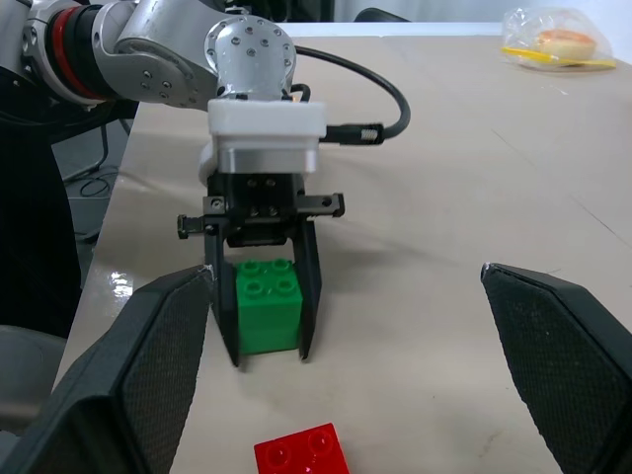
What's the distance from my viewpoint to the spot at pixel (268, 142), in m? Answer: Roughly 0.175 m.
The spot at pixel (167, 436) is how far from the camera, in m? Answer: 0.070 m from the camera.
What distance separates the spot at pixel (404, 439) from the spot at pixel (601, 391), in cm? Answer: Roughly 13.6 cm.
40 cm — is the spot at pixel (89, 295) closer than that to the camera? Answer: yes
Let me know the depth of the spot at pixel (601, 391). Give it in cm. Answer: Close to 6.2 cm.
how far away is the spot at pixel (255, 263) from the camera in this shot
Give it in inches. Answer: Looks like 8.2 in.
